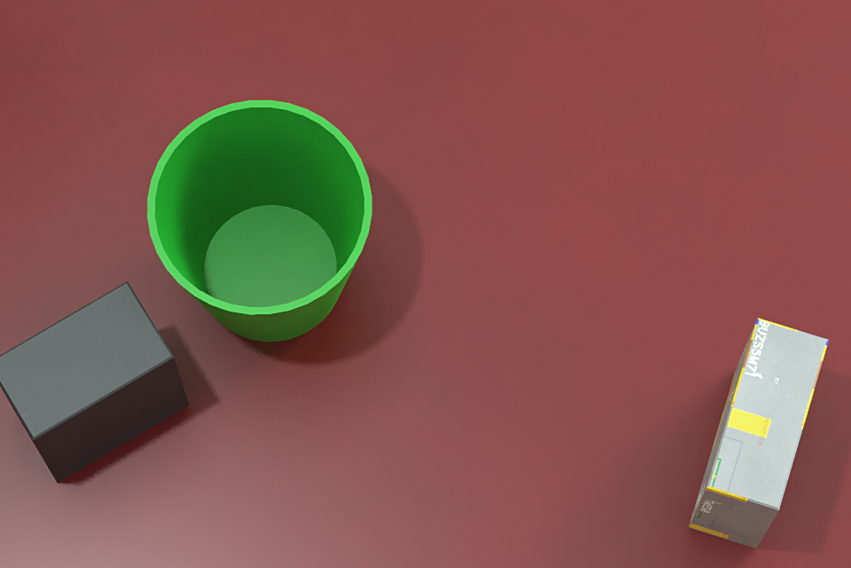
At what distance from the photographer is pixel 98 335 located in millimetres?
1150

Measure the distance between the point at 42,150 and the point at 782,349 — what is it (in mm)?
336

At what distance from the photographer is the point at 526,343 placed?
4.047 feet

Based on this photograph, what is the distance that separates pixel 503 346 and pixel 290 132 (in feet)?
0.442

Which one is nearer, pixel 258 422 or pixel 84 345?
pixel 84 345

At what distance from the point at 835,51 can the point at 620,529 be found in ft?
0.766

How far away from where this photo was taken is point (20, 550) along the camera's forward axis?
120.8cm

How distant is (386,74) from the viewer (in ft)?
4.156

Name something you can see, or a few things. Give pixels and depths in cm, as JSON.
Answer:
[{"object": "cup", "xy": [261, 216], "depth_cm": 124.5}]

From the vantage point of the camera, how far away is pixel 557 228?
1.248 meters

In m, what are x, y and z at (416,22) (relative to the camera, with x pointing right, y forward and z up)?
(-0.004, 1.274, 0.114)

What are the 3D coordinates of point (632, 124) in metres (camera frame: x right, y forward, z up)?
(0.090, 1.261, 0.069)

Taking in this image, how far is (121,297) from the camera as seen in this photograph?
1.154 meters

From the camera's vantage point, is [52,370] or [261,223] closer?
[52,370]

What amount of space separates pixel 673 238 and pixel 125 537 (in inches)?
10.45

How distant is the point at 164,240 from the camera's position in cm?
116.1

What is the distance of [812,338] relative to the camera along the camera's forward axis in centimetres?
115.1
